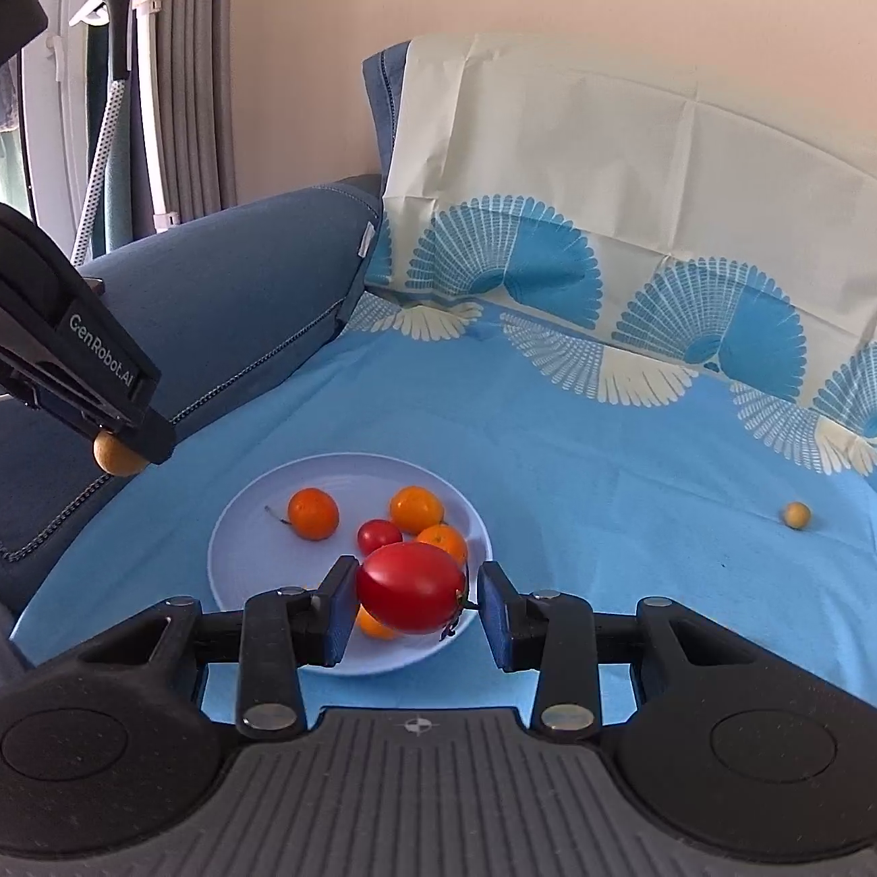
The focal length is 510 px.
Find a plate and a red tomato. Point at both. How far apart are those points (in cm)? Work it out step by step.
Plate: at (255, 552), depth ≈ 33.8 cm
Red tomato: at (409, 583), depth ≈ 12.2 cm
Gap across the image ≈ 12.0 cm
Depth gap = 33.8 − 12.2 = 21.6 cm
Straight-line distance = √(gap across the image² + depth gap²) = √(12.0² + 21.6²) = 24.7 cm
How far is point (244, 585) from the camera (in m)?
0.315
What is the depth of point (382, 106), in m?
0.609
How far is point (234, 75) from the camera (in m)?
0.778
